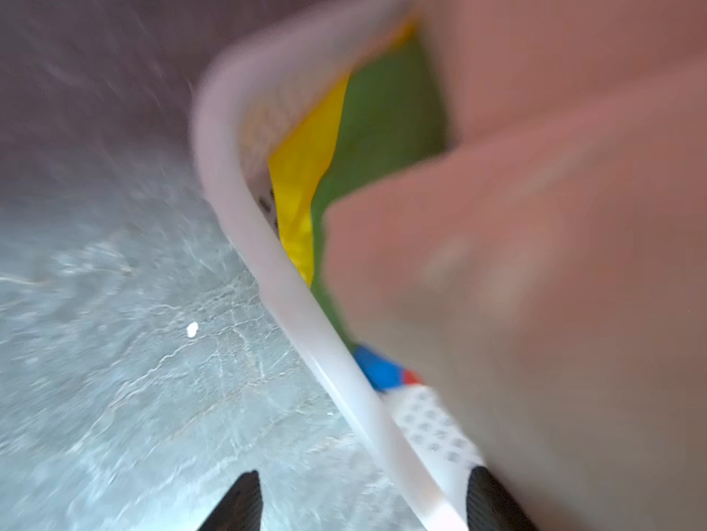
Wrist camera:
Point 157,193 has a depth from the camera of 0.206 meters.
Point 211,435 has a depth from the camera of 0.213 meters.
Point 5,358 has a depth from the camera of 0.163 meters.
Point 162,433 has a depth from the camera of 0.197 meters.
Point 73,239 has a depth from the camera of 0.181 meters.
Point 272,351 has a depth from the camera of 0.242 meters.
